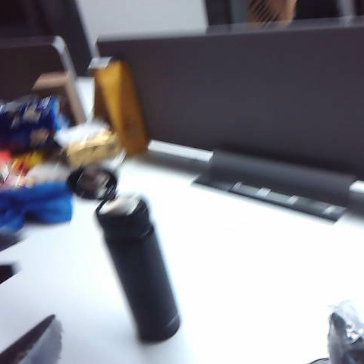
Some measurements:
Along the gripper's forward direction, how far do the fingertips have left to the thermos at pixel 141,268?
0.226 metres

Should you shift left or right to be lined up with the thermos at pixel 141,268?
Left

